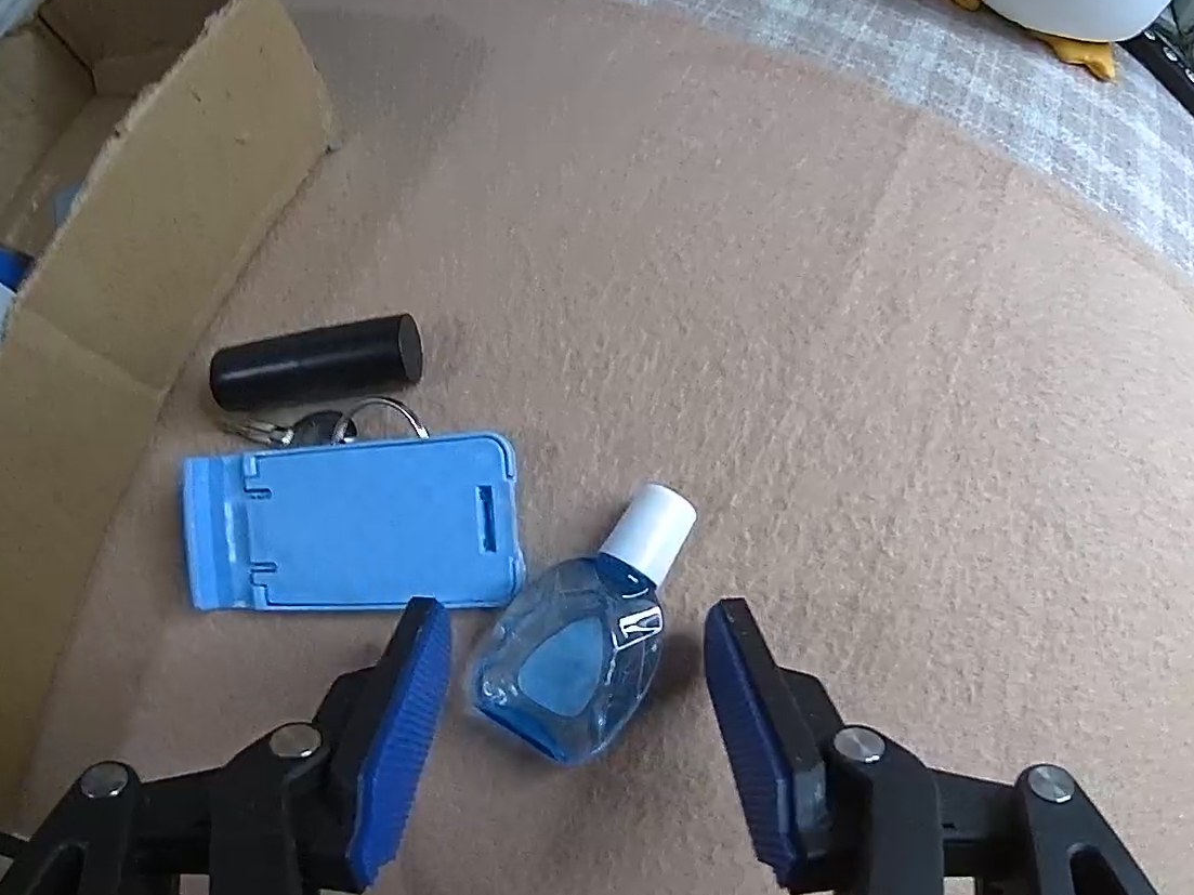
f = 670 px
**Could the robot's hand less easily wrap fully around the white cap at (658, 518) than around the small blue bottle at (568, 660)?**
no

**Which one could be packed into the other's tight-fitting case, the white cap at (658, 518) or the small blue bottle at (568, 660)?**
the white cap

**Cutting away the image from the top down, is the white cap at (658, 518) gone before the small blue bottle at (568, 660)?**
yes

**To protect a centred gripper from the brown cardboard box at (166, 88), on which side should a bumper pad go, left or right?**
left

